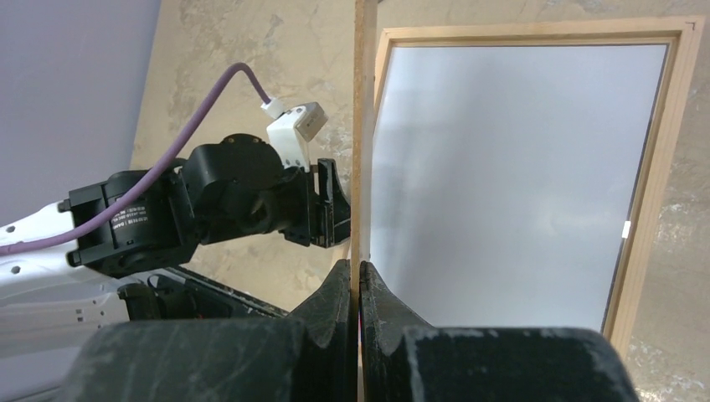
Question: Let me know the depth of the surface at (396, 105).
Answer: about 489 millimeters

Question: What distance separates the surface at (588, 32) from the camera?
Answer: about 385 millimeters

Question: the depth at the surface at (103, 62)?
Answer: about 718 millimeters

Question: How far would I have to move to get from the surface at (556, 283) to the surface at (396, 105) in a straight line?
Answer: about 290 millimeters

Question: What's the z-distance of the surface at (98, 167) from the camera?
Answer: about 743 millimeters

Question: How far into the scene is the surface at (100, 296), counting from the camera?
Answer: about 491 millimeters

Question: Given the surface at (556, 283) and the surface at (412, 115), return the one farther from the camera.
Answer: the surface at (412, 115)

